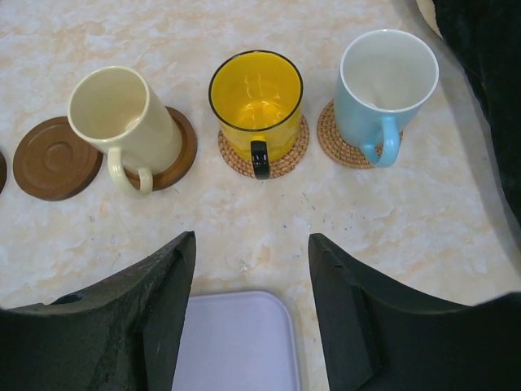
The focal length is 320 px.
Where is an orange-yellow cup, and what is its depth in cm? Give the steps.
Position in the image: (256, 91)
Edges: (226, 61), (293, 143)
Apparent span = sqrt((293 - 226)^2 + (143 - 61)^2) = 106 px
True span: about 10.6 cm
Distance from the camera = focal length * true span / apparent span = 320 * 10.6 / 106 = 32.0 cm
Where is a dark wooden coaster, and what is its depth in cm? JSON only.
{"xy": [54, 164], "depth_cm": 38.9}
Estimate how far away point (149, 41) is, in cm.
43.8
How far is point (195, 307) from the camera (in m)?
0.33
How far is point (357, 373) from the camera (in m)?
0.08
